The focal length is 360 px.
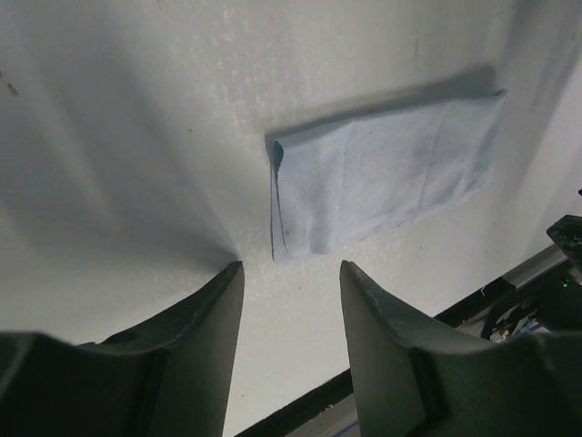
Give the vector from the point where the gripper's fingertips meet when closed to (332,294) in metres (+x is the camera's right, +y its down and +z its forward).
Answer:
(0.023, 0.023, 0.050)

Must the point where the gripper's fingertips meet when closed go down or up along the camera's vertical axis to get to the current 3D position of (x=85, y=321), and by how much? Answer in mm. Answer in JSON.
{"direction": "down", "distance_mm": 18}

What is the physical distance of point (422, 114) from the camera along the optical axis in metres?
0.157

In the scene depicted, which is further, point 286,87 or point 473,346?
point 286,87

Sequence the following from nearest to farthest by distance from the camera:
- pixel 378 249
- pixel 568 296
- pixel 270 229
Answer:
pixel 270 229 < pixel 378 249 < pixel 568 296

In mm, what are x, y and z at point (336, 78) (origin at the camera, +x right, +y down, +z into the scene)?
(15, -51, 126)

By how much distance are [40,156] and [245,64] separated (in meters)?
0.062

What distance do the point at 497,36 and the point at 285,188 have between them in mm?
119

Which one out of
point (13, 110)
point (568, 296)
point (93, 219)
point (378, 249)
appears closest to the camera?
point (13, 110)

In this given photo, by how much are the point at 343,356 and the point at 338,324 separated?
0.042 metres

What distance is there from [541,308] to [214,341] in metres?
0.441

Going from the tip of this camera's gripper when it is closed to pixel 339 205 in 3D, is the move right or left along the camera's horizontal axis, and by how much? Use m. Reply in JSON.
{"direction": "right", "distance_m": 0.022}

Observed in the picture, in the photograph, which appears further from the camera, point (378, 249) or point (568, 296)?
point (568, 296)

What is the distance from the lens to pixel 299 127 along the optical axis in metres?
0.129

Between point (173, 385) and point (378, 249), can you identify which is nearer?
point (173, 385)

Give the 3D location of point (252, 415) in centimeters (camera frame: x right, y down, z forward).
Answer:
(-2.7, 12.5, 22.6)

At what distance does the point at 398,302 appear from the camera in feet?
0.322

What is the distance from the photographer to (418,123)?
0.524 ft

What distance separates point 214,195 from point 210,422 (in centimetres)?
7.0

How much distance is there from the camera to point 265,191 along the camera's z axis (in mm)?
136

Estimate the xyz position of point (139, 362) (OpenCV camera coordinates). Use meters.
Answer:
(-0.022, 0.021, 0.051)

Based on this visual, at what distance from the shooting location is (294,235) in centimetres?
15.6

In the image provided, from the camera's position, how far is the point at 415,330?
0.256 ft

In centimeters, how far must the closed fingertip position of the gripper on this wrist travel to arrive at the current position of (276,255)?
1.0

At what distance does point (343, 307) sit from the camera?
0.141 metres

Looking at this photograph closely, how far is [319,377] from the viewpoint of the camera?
0.248 meters

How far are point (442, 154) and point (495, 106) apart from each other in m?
0.037
